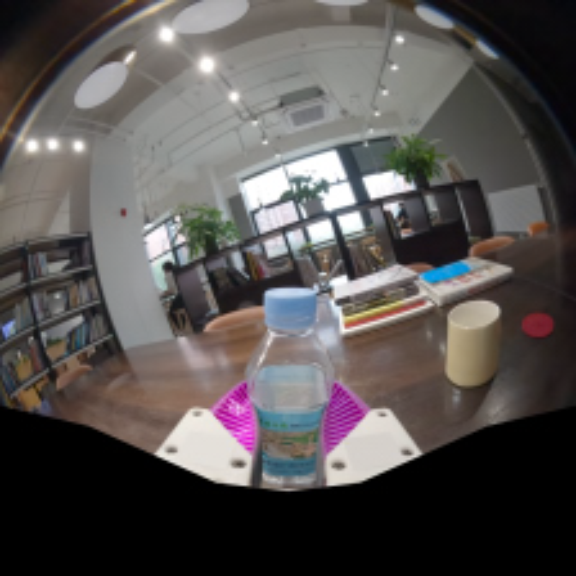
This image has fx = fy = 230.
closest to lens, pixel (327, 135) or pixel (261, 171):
Pixel (327, 135)
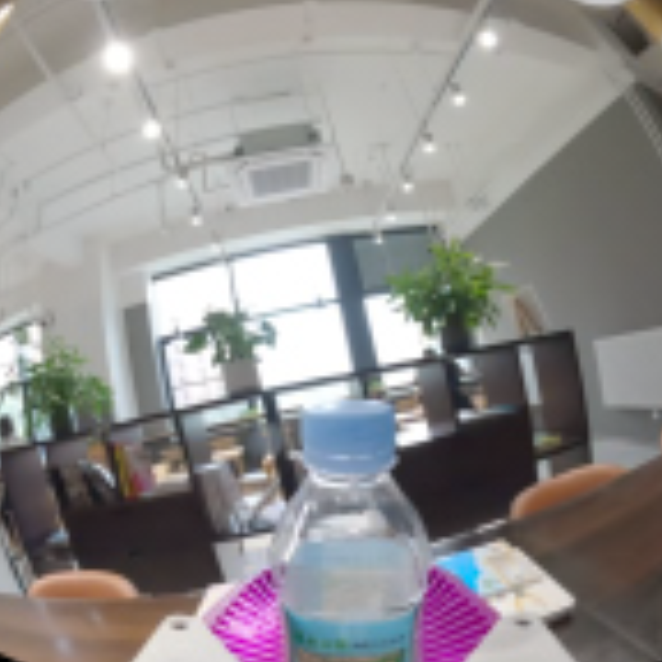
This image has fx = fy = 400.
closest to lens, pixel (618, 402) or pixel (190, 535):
Pixel (190, 535)
